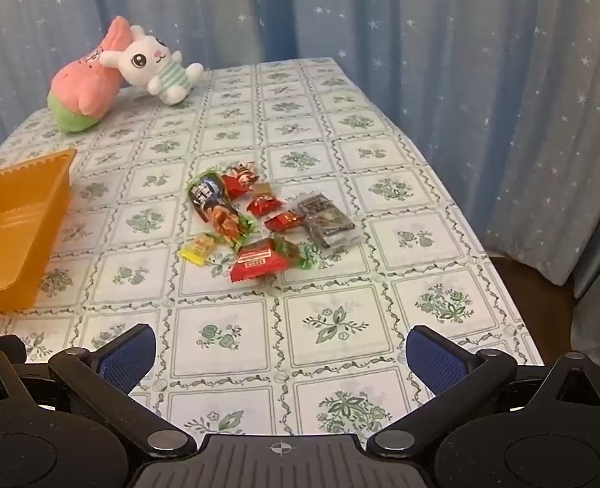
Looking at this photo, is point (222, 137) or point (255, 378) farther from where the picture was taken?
point (222, 137)

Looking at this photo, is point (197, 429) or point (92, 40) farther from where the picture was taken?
point (92, 40)

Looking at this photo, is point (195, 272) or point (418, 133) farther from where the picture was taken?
point (418, 133)

